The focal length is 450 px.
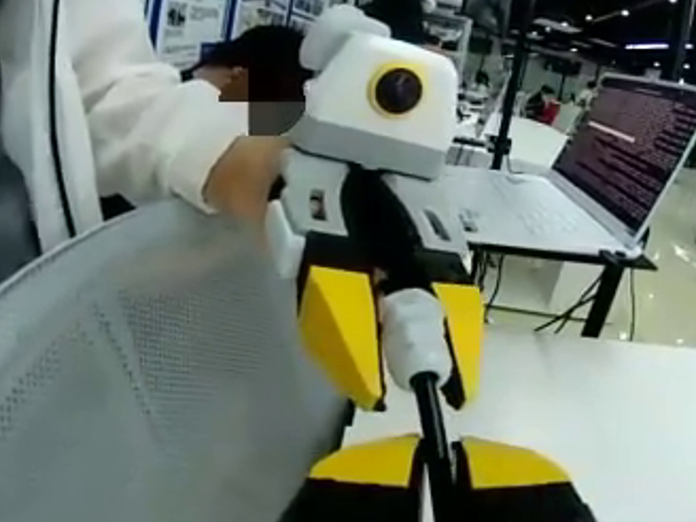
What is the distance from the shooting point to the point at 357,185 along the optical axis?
19.6 centimetres

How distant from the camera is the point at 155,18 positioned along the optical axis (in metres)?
1.633

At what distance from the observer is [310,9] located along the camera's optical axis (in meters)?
3.306

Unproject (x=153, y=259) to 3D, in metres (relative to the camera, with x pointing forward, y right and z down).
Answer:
(0.258, -0.121, 0.000)

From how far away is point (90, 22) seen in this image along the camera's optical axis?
263mm

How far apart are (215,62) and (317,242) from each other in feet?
2.622

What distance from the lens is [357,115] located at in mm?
190

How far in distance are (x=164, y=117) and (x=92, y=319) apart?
0.152m

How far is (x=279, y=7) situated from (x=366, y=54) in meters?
3.121

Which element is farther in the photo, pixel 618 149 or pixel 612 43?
pixel 612 43

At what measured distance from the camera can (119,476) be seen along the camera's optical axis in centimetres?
20.2

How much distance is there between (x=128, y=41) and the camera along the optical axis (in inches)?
11.65

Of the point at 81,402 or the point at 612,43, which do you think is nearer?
the point at 81,402

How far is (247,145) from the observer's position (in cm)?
27.3

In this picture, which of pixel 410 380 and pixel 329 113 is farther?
pixel 329 113

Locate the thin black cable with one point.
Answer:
(429, 419)

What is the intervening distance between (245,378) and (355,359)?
20.9 cm

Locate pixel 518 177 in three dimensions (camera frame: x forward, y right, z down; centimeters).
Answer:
(77.4, 31.3, -15.6)
